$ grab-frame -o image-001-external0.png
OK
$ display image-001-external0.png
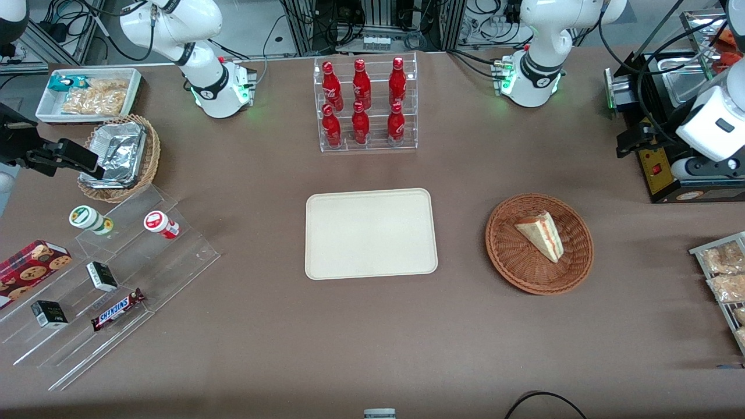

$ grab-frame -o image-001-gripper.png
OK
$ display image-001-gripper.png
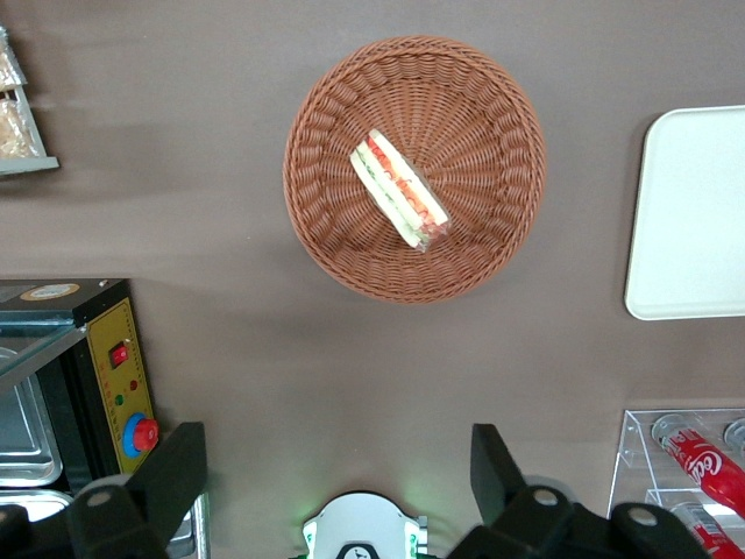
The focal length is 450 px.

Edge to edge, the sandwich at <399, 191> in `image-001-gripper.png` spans 5.2 cm.
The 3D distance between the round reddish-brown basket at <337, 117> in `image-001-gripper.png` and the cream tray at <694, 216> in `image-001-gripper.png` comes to 46.1 cm.
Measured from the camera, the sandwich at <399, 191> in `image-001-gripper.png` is 47.5 cm away.
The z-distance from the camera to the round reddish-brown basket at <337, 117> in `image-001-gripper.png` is 52.4 cm.
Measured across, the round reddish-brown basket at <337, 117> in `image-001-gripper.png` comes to 29.2 cm.
